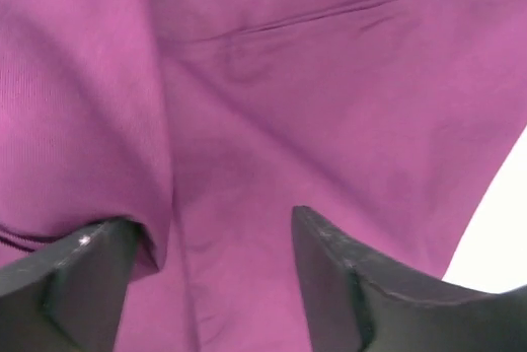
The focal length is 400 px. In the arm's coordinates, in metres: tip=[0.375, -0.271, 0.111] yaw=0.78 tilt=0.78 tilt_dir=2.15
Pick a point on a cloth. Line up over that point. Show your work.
Cloth: at (327, 71)
Going straight down, the gripper lands at: (194, 183)
Offset right in the image ≈ 0.085 m
Offset up in the image ≈ 0.063 m
Image right, in the arm's axes = (cos(yaw), sin(yaw)) = (cos(0.78), sin(0.78)) = (0.711, 0.703)
Image up, in the arm's axes = (-sin(yaw), cos(yaw)) = (-0.703, 0.711)
Move = offset right × image right + offset up × image up = 0.085 × (0.711, 0.703) + 0.063 × (-0.703, 0.711) = (0.016, 0.105) m
Goal = tip + move = (0.375, -0.271) + (0.016, 0.105) = (0.391, -0.166) m
Length of the move = √(0.016² + 0.105²) = 0.106 m
Lined up before moving (within 0.02 m)? 0.106 ≥ 0.02, so no
